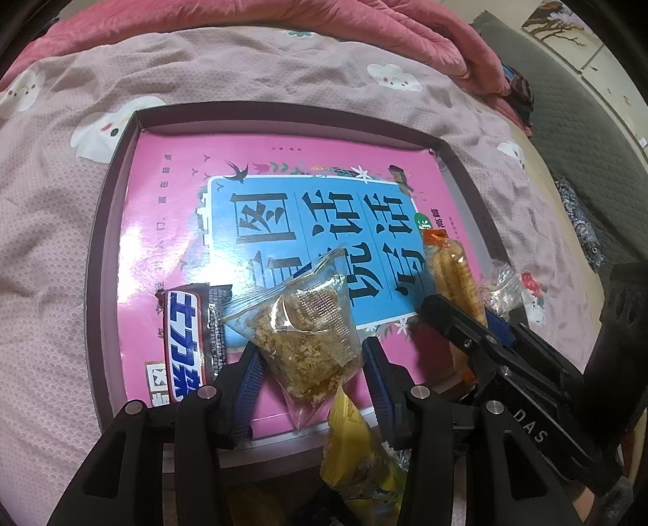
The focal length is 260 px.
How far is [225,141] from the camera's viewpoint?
0.170m

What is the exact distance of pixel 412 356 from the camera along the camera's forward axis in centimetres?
15.4

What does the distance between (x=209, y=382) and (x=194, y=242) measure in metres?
0.080

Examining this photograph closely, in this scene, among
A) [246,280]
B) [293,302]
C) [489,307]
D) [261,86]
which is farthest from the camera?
[261,86]

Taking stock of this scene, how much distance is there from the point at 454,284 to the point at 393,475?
0.107 metres

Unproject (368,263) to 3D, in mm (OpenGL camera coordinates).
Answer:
(30, 0, -170)

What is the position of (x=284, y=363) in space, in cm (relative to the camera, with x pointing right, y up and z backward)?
(-1.5, -4.0, -9.5)

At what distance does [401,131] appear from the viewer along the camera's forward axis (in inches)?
8.83

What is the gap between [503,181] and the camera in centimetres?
28.6

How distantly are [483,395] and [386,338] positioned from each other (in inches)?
2.91

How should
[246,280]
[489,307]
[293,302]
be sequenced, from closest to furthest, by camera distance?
[293,302], [246,280], [489,307]

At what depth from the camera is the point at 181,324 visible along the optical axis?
0.100 meters

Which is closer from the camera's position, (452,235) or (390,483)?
(390,483)

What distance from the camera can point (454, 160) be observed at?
238 millimetres

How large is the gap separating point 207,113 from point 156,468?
0.686ft

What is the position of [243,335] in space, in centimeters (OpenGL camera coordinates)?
(-3.2, -2.9, -9.7)

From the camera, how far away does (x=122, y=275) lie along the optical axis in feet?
0.360

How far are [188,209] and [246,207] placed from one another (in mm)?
37

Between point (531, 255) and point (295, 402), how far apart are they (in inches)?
13.64

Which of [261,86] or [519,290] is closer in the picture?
[519,290]

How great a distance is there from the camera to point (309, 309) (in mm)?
100

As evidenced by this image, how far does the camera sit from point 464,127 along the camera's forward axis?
1.055 ft

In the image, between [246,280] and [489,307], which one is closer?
[246,280]
